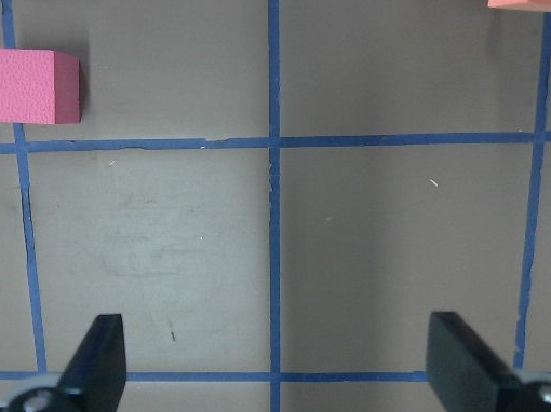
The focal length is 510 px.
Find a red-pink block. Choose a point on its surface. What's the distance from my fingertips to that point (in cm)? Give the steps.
Where the fingertips would meet: pixel (275, 322), depth ≈ 15.9 cm
Red-pink block: pixel (29, 83), depth ≈ 40.8 cm
Ahead = object depth − fingertip depth = 40.8 − 15.9 = 24.9 cm
Right of the fingertips ≈ -18.1 cm
Down from the fingertips ≈ -13.3 cm
Distance = √(ahead² + right² + down²) = √(24.9² + (-18.1)² + (-13.3)²) = 33.5 cm
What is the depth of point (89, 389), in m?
0.112
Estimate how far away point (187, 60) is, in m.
0.457
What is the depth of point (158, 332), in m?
0.507
